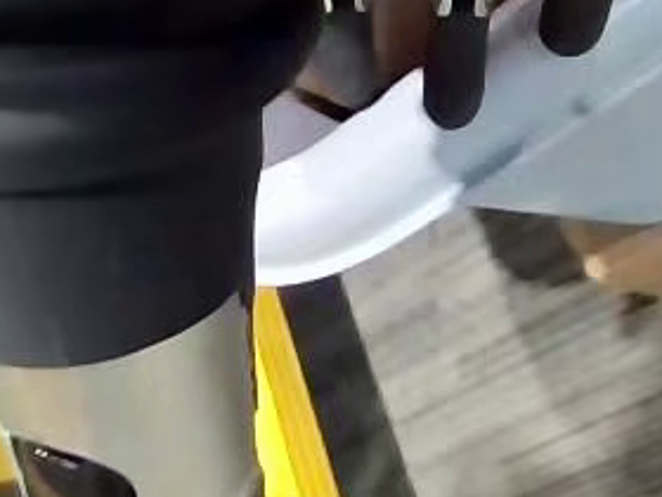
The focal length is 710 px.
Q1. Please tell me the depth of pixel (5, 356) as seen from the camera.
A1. 6.2cm

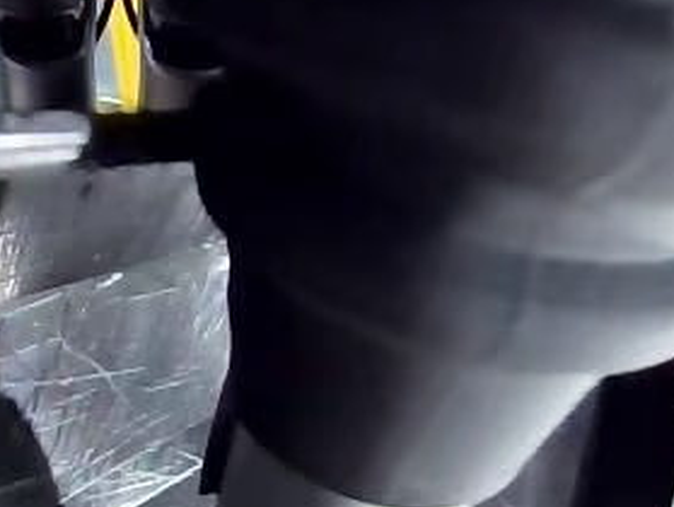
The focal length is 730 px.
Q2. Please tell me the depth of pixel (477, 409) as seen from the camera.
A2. 8.7cm

